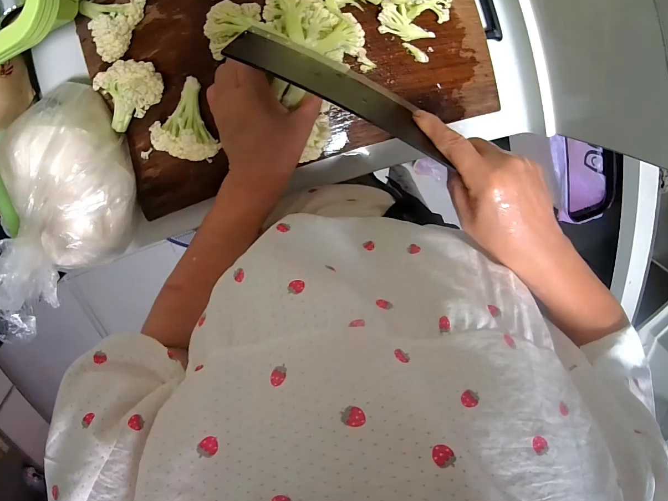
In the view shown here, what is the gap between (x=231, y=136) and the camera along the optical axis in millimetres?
257

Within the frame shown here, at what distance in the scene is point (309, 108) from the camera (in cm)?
26.2

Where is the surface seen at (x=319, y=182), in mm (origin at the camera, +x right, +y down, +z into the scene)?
(-16, -78, 386)

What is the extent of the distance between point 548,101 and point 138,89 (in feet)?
1.520

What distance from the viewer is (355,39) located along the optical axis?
0.910 feet

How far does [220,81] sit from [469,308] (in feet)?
0.822

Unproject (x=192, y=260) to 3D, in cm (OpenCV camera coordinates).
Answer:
(-12.3, 1.0, 28.3)

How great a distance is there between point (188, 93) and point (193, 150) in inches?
2.58

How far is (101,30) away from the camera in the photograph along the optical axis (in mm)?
221

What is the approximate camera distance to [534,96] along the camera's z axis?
0.349 m

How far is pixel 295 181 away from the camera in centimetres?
38.3

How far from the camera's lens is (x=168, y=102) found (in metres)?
0.304

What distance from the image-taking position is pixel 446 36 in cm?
31.3

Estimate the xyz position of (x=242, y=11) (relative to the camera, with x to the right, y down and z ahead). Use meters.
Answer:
(-0.087, -0.234, 0.267)

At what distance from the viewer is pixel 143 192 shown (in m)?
0.351

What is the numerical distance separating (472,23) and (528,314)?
32.5cm
